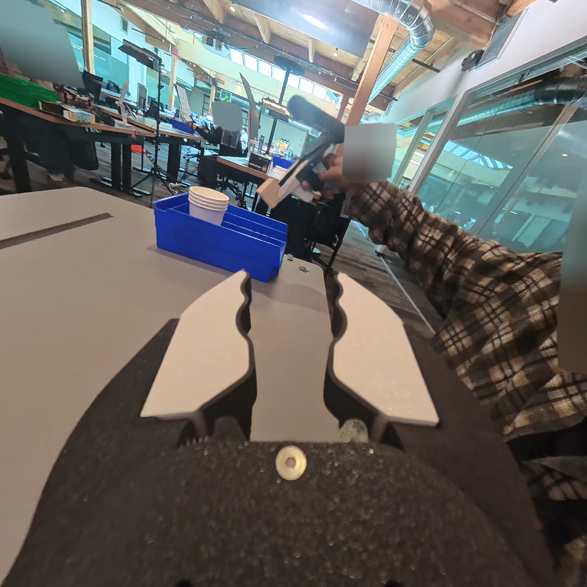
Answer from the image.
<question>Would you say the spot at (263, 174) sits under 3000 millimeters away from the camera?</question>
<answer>Yes</answer>
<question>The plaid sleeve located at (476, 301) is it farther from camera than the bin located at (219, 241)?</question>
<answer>No</answer>
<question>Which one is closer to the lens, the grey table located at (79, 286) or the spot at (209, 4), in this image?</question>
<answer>The grey table located at (79, 286)</answer>
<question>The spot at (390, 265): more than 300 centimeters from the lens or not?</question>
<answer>Yes</answer>
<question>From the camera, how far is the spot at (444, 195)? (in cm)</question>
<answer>337.9 centimeters</answer>
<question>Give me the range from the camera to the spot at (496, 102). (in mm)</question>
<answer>3092 millimeters</answer>
